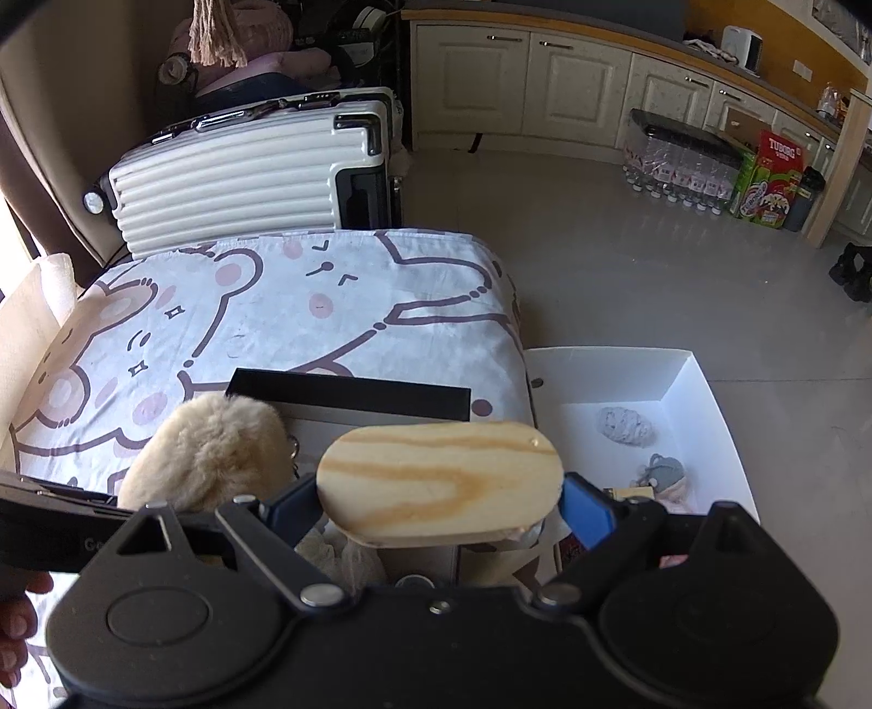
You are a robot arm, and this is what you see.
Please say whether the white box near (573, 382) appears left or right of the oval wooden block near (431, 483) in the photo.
right

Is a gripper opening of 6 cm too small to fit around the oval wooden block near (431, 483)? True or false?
false

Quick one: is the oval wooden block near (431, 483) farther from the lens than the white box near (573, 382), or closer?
closer

